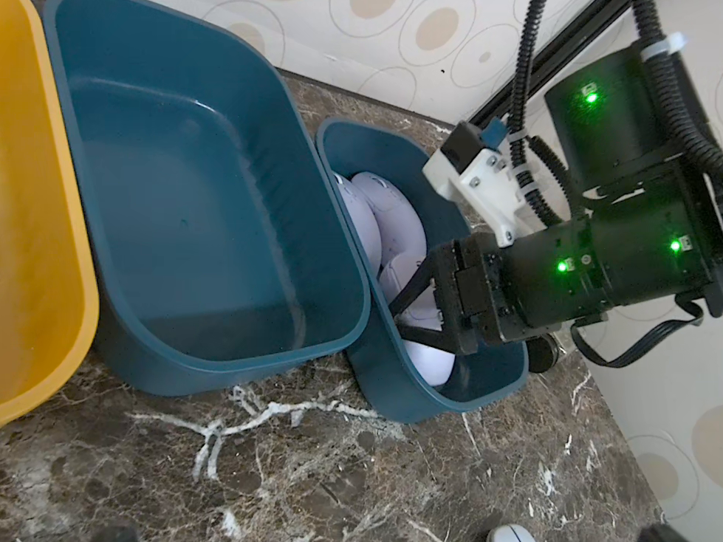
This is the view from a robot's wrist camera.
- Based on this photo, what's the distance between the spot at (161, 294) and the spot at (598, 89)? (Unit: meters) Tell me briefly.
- approx 0.268 meters
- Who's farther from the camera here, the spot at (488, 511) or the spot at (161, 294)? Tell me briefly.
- Probably the spot at (488, 511).
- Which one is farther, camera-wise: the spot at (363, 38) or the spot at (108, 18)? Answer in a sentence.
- The spot at (363, 38) is more distant.
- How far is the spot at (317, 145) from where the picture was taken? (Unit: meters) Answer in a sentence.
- The spot at (317, 145) sits about 0.373 meters away.
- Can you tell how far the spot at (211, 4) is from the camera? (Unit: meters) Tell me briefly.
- About 0.471 meters from the camera.
